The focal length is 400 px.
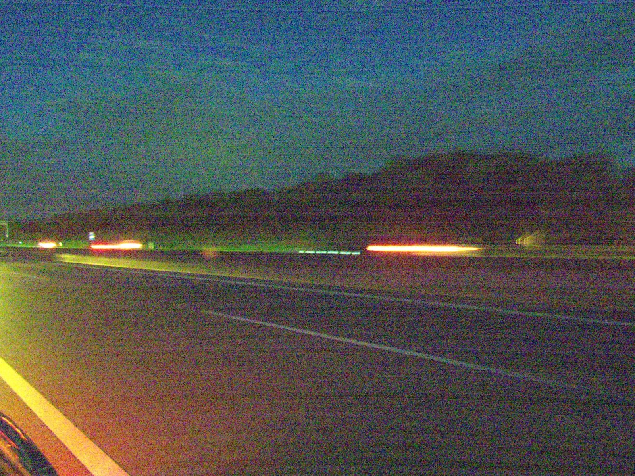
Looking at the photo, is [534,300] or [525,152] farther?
[525,152]

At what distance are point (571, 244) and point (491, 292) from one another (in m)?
21.7

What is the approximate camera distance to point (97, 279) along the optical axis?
1604 cm

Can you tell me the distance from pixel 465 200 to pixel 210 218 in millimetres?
42338

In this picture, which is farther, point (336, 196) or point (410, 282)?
point (336, 196)

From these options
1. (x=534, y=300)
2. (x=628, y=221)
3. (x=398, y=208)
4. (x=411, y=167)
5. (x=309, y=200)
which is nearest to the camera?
(x=534, y=300)

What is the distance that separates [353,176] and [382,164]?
25.9 ft

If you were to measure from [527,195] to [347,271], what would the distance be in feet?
77.9

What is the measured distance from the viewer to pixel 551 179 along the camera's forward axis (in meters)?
28.7

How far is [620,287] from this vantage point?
24.4 feet

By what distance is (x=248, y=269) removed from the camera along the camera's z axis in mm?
15227

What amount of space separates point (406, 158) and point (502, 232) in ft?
52.6

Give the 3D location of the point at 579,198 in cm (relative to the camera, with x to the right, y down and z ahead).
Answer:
(1886, -279, 2805)

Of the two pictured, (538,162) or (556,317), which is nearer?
(556,317)

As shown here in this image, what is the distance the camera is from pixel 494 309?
7752 mm

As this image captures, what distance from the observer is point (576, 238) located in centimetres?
2658

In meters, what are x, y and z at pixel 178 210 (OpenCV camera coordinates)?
(-24.41, -4.68, 70.21)

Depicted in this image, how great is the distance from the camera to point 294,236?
150 feet

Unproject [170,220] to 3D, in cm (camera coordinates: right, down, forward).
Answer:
(-2552, -294, 6946)

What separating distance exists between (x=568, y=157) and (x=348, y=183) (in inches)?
954

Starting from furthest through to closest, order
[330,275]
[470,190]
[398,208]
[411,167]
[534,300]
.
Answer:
[411,167] → [398,208] → [470,190] → [330,275] → [534,300]

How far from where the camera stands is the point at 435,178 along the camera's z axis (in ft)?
132

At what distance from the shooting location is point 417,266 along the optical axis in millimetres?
10384
